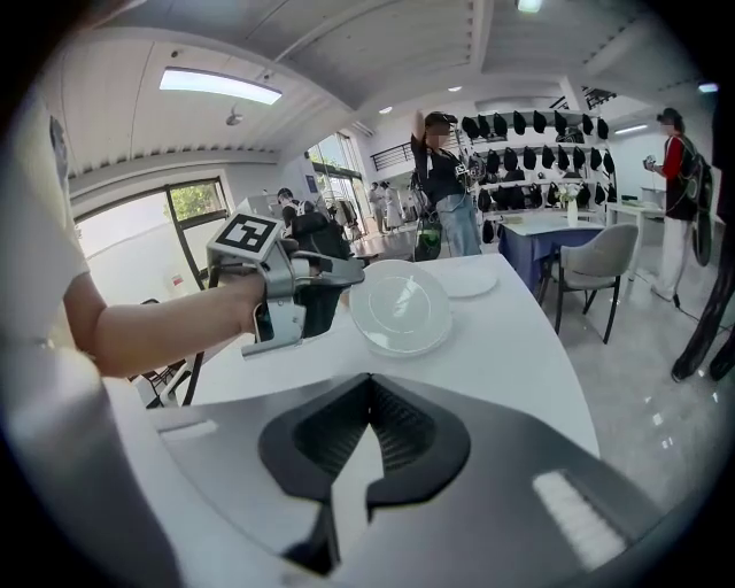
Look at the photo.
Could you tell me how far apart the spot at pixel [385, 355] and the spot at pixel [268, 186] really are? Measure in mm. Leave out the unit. 3844
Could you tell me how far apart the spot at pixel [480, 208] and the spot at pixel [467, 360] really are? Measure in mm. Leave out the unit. 2117
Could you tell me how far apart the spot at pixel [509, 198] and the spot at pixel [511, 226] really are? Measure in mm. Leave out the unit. 797
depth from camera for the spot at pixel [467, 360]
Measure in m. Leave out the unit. 0.190
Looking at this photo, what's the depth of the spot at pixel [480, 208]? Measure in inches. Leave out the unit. 65.7
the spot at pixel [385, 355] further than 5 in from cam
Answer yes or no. yes
